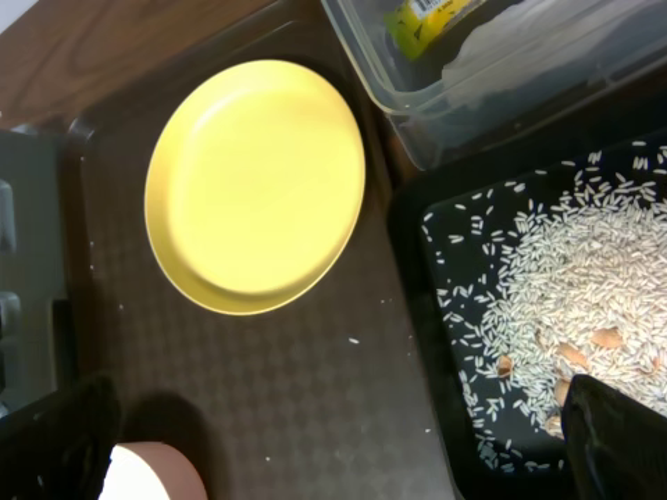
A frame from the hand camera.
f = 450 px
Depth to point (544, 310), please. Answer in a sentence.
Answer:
The range from the camera to point (544, 310) is 0.253 m.
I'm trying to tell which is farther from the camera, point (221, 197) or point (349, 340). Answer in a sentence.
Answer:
Comparing how far point (221, 197) and point (349, 340) are from the camera, the farther is point (221, 197).
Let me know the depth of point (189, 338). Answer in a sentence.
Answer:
Point (189, 338) lies at roughly 0.351 m from the camera.
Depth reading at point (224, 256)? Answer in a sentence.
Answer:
Point (224, 256) is at a depth of 0.341 m.
